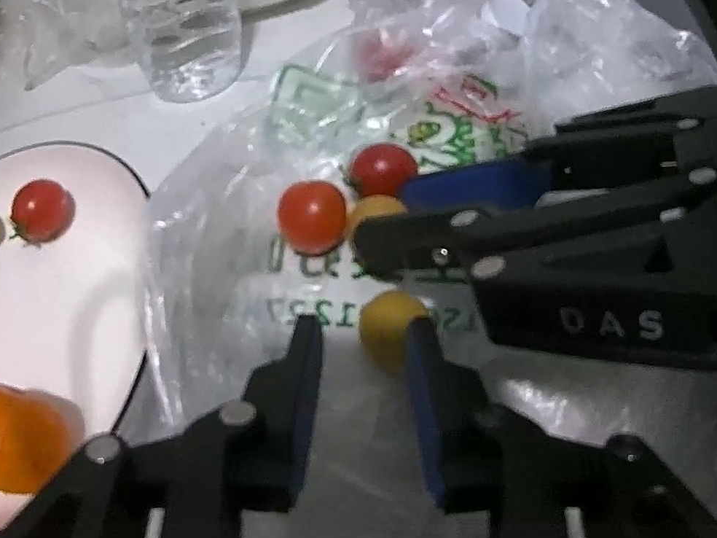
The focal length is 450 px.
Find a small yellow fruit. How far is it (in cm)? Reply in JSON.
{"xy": [385, 319], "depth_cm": 13.0}
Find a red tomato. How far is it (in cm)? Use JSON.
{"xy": [312, 211], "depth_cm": 16.1}
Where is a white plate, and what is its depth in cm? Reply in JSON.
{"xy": [49, 319], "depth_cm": 14.6}
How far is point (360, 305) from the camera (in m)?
0.162
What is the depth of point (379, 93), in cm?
20.4
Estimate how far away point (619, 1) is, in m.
0.193
